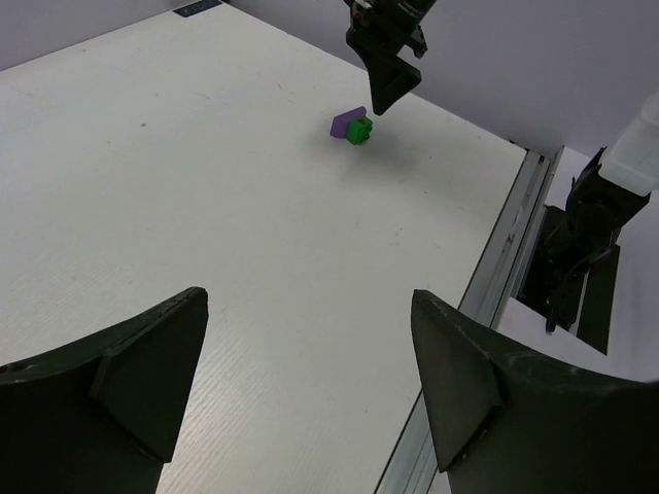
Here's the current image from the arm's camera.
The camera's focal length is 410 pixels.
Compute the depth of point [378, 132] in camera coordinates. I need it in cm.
64.7
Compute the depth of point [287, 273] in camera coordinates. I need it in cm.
45.7
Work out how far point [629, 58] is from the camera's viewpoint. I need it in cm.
59.5
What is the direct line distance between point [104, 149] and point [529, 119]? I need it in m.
0.690
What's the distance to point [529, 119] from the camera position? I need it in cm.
71.7
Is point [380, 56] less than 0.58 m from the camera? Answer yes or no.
yes
